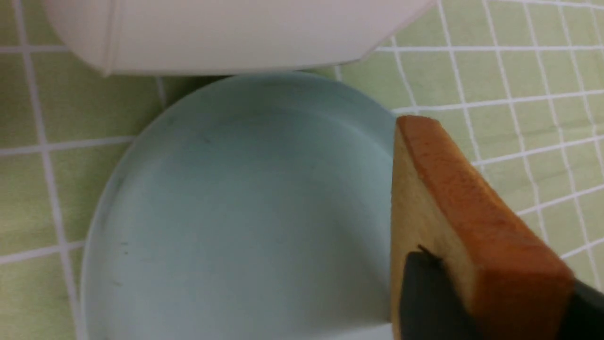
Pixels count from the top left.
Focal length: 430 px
Q: Could you work out the distance between the spot at (167, 240) and the plate at (236, 213) (centimeters)? Number only.
A: 3.3
Q: Could you work out the distance between the spot at (273, 234) and the spot at (137, 202) (centimeters)? Number only.
A: 6.5
Q: Could you work out the distance between the slice at (453, 189) and the spot at (149, 310) (centimeters)? Number only.
A: 12.8
Q: Could you work out the distance between the spot at (367, 262) and the spot at (385, 97) (centimeters)? Number only.
A: 10.0
Q: What depth would a depth sensor at the camera report for the spot at (167, 240) (centimeters)? Number only.
A: 18.3
Q: please estimate depth for the slice at (453, 189)
(Unit: centimeters) Number only.
A: 12.1
Q: Find the distance between the spot at (385, 97) and the camera. (Unit: centimeters) Number only.
A: 25.9
